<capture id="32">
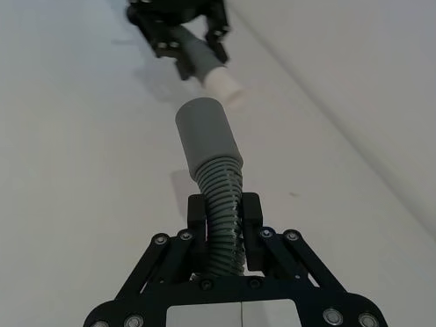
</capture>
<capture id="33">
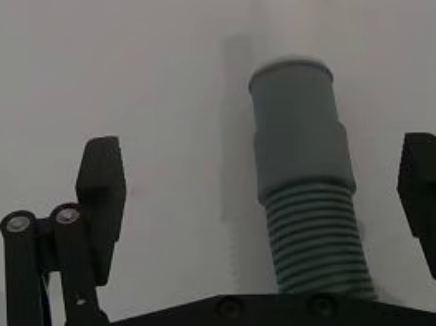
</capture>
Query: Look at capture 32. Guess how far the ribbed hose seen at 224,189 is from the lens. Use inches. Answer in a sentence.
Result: The camera is separated from the ribbed hose seen at 224,189 by 6.5 inches.
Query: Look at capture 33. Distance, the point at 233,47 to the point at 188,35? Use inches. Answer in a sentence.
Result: The segment joining the point at 233,47 and the point at 188,35 has a length of 0.6 inches.
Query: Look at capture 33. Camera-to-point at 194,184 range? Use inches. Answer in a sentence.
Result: The estimated depth of the point at 194,184 from the camera is 6.9 inches.
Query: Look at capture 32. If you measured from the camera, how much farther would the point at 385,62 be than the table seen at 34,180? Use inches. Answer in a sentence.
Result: Taking the table seen at 34,180 as the reference, the point at 385,62 is farther away by 7.1 inches.
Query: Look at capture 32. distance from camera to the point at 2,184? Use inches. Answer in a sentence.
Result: From where the picture was taken, the point at 2,184 is about 9.8 inches away.
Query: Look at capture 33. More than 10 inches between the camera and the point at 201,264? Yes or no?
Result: no
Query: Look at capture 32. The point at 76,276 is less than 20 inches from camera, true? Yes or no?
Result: yes
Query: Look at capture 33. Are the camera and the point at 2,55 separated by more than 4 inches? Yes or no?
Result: yes
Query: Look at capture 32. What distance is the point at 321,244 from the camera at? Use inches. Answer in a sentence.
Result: The picture puts the point at 321,244 at a depth of 12.7 inches.
